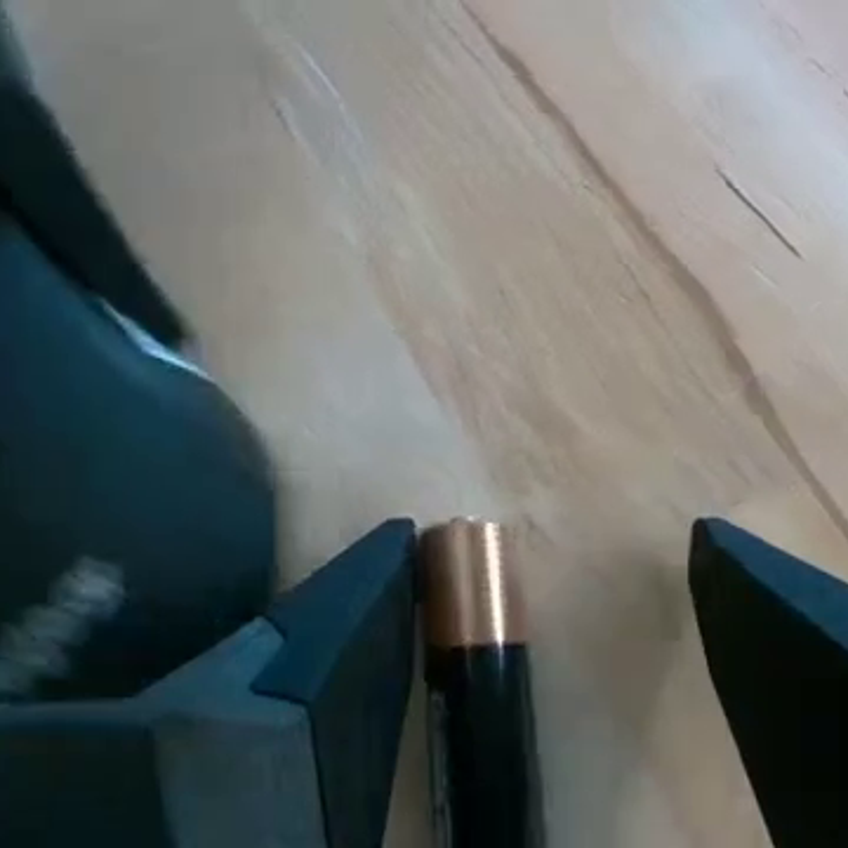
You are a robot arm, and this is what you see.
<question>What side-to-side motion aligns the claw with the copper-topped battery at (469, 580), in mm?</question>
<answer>15 left</answer>
